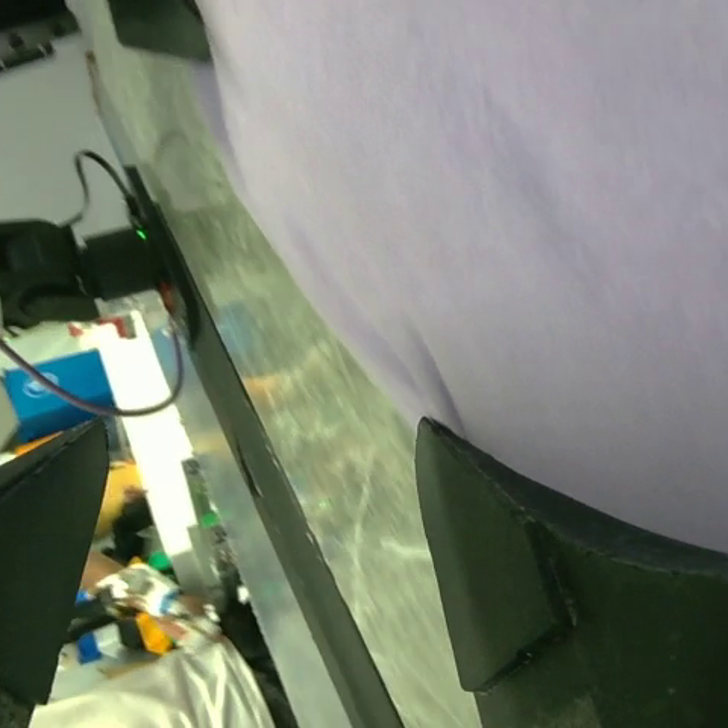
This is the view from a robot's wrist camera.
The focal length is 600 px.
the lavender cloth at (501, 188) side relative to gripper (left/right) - Right
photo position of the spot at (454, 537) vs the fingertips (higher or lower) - Lower
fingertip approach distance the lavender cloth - 1.3 centimeters
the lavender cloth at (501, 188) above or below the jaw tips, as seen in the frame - Above
